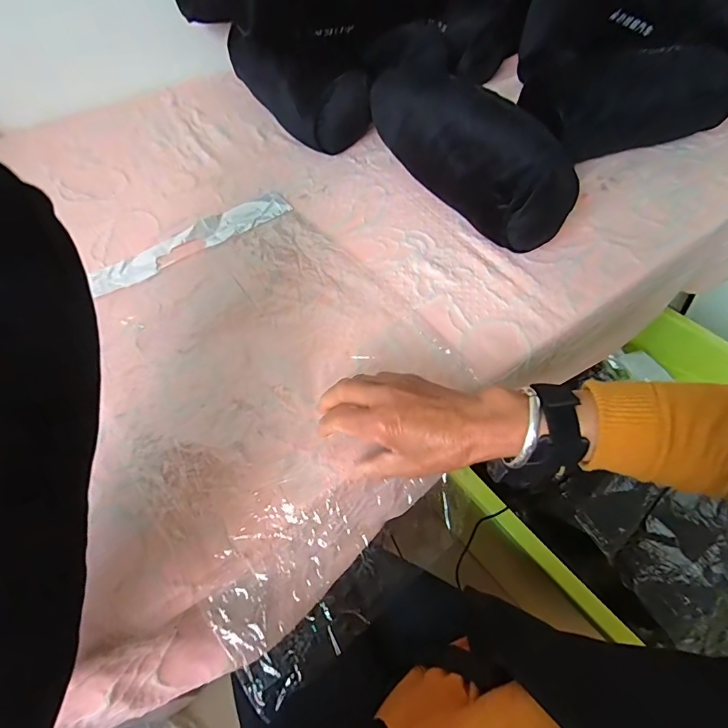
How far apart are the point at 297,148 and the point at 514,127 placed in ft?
1.08

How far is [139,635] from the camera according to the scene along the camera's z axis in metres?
0.32

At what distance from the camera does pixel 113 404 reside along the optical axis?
15.96 inches

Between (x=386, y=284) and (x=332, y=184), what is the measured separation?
0.687 feet

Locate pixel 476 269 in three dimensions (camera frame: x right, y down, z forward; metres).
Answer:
(0.132, -0.111, 0.500)

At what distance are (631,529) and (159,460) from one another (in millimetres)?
652

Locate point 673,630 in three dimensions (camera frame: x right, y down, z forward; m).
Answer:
(0.400, 0.344, 0.551)

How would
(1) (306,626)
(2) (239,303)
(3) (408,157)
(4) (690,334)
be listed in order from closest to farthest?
1. (1) (306,626)
2. (2) (239,303)
3. (3) (408,157)
4. (4) (690,334)

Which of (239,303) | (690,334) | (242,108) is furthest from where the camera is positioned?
(690,334)

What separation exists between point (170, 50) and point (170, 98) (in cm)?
23.0

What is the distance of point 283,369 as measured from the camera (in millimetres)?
428

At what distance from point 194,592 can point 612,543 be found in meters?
0.57

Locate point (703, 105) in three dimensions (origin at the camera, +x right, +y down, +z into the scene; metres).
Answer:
(0.477, -0.364, 0.599)

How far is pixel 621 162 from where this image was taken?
0.61m

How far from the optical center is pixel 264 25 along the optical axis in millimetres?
555

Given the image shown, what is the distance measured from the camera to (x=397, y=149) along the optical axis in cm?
57.2

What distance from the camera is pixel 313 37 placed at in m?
0.59

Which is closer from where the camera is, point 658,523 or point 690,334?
point 658,523

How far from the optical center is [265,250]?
0.51 meters

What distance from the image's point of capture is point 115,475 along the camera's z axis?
364 mm

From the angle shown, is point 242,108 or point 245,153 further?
point 242,108

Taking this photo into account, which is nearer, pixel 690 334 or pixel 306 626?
pixel 306 626

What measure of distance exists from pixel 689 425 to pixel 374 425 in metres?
0.20
